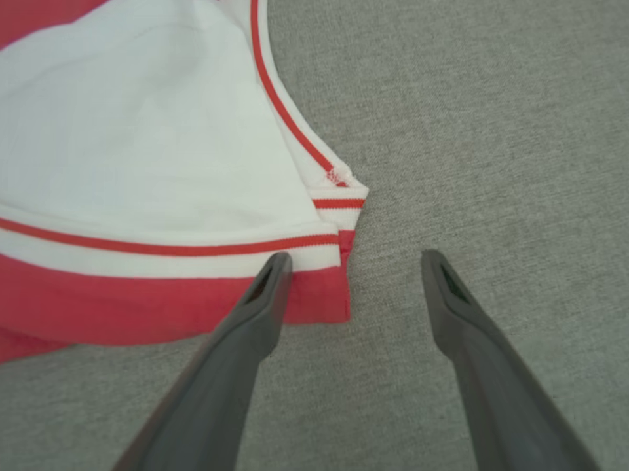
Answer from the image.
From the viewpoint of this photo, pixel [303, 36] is 0.148 m away.
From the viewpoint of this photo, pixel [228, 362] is 0.069 m away.
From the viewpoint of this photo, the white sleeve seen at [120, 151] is 0.136 m away.
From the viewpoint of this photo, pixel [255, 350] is 0.080 m away.
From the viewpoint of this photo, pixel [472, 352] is 0.068 m away.
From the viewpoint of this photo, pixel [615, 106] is 0.127 m away.
